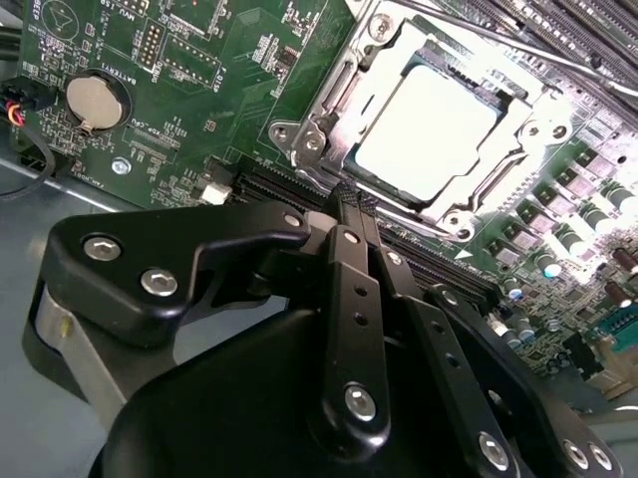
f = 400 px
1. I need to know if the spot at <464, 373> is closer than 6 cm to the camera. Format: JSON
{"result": false}
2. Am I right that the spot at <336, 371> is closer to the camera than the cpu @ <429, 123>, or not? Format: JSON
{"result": true}
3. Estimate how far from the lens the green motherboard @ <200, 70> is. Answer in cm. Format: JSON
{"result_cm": 14.4}
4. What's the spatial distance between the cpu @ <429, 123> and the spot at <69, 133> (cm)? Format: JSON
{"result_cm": 14.2}
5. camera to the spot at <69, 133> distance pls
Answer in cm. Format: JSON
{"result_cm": 15.9}
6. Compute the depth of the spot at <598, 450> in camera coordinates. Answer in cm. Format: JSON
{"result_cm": 8.1}
